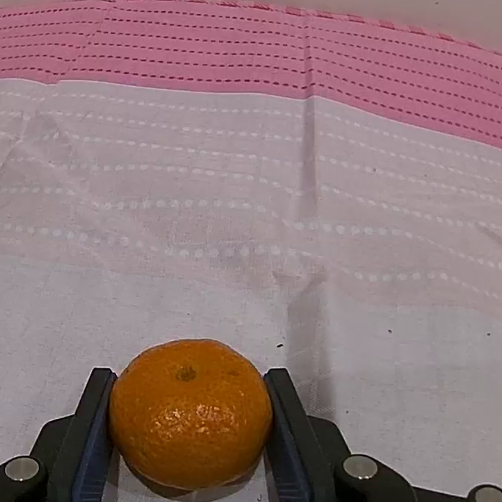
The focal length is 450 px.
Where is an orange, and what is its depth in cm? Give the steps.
Location: (188, 407)
Edges: (110, 430), (268, 398)
Size in the image = √((268 − 110)² + (430 − 398)²) = 161 px
Actual size ≈ 3.5 cm
Distance = focal length × actual size / size in the image = 450 × 3.5 / 161 = 9.8 cm
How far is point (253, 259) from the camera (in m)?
0.156
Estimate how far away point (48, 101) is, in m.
0.228
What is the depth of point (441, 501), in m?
0.067
